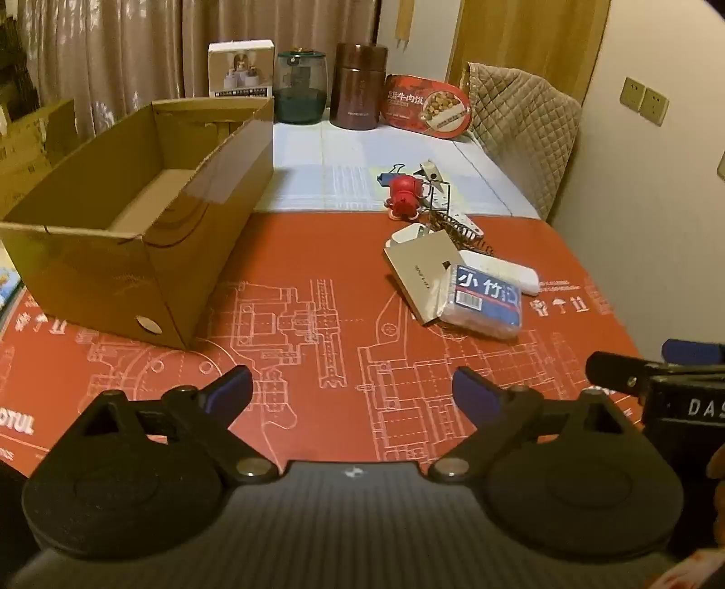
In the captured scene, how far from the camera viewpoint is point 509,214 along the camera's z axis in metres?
0.501

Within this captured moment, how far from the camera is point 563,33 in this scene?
0.608 meters

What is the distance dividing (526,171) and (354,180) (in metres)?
0.638

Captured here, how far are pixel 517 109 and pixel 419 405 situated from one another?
83.2 centimetres

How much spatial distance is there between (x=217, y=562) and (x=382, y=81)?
0.767m

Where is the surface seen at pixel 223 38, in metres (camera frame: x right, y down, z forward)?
(-0.571, -1.093, 1.105)

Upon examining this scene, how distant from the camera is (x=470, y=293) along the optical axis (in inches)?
11.99

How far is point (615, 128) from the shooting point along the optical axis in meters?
0.684

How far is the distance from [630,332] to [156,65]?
2.131 metres

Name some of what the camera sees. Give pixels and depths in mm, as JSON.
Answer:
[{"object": "red mat", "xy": [316, 253], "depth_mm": 387}, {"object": "open cardboard box", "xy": [135, 217], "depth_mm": 400}, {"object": "pale cloth", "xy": [363, 150], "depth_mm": 602}]

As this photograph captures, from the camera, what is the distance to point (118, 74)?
109.6cm

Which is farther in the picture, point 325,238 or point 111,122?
point 111,122

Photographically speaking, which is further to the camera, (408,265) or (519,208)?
(519,208)

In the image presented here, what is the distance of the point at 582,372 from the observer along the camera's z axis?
0.973 ft

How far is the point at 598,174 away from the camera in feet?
2.595

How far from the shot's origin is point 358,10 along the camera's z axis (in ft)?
3.785

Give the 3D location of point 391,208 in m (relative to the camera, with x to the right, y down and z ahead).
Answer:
(0.053, -0.109, 0.456)
